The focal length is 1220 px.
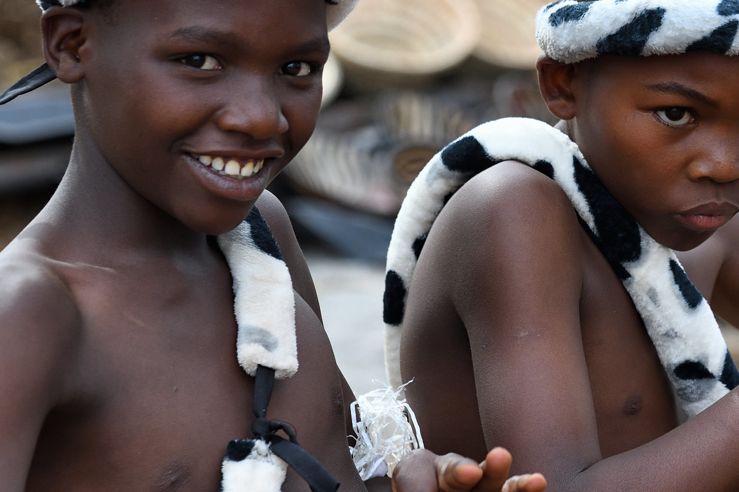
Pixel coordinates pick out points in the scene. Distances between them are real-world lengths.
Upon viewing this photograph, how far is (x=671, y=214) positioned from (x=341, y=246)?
4.34 m

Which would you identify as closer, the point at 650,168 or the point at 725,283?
the point at 650,168

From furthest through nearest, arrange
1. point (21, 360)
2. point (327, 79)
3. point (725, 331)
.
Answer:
point (327, 79) → point (725, 331) → point (21, 360)

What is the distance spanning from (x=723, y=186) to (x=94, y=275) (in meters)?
0.89

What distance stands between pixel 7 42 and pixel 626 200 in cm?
728

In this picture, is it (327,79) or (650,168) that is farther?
(327,79)

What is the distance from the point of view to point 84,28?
158 cm

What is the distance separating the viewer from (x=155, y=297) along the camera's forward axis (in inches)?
64.1

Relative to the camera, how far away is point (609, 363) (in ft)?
6.14

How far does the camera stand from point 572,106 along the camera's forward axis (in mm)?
1922

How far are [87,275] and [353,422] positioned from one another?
57cm

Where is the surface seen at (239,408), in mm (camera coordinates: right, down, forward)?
(-173, 218, 1655)

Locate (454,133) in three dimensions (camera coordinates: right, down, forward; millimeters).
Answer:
(471, -623, 6768)

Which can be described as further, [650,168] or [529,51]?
[529,51]

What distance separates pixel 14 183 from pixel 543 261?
16.8 feet

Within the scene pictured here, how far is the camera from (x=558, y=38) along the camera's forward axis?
1.81 meters

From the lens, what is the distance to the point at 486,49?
7.94m

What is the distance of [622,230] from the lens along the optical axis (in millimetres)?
1836

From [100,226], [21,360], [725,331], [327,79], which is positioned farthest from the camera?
[327,79]

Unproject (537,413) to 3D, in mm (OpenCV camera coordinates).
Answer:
(227, 227, 1655)

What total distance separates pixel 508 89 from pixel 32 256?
5608mm

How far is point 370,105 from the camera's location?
7207mm

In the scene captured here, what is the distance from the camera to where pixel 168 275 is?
1.66m
